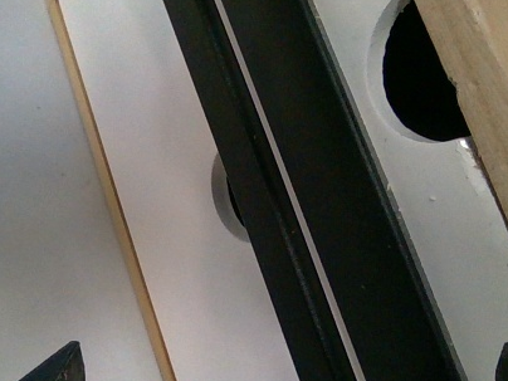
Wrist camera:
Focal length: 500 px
Side offset from my fingertips to the thin wood edge strip at (127, 252)?
=> left: 6.9 centimeters
tcp to the thin wood edge strip at (127, 252) along the approach axis, how far
=> about 15.5 centimeters
